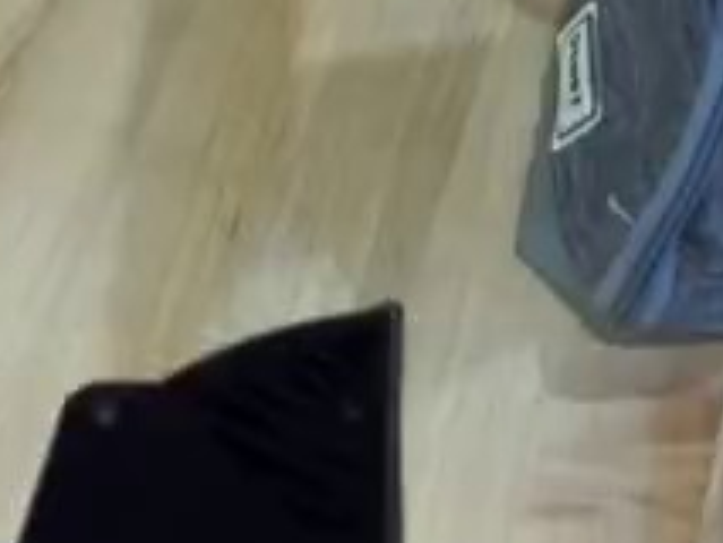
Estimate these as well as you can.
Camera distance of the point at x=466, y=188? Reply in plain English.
Approximately 36.0 cm.

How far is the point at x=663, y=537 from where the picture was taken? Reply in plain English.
About 32.2 cm from the camera.

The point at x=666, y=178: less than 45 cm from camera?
Yes.

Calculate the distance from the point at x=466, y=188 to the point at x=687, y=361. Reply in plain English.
8.0 cm

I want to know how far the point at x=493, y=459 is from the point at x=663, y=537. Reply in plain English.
Somewhere around 4.8 cm.

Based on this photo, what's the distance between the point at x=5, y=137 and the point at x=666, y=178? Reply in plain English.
About 19.6 cm.

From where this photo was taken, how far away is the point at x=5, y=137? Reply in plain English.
The camera is 37.0 cm from the point at x=5, y=137.

